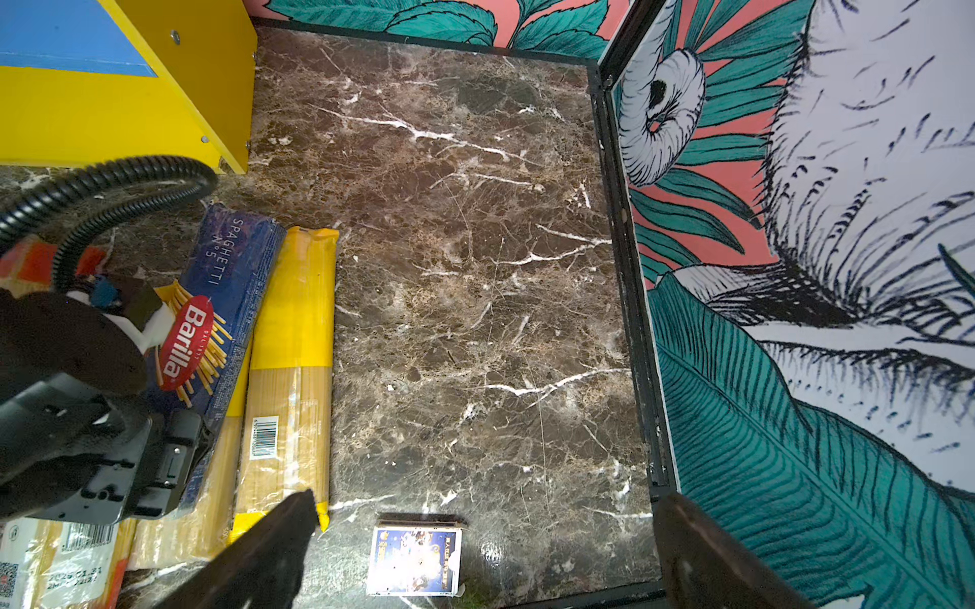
1. How far apart sideways are the gripper tips and the white label near (265, 424), and in what direction (cm)? No need to be exact. Digits only. Count left as positive.
22
2. In this picture, how far from the camera is the white label near (265, 424) (cm)? No need to be exact. Digits only.
35
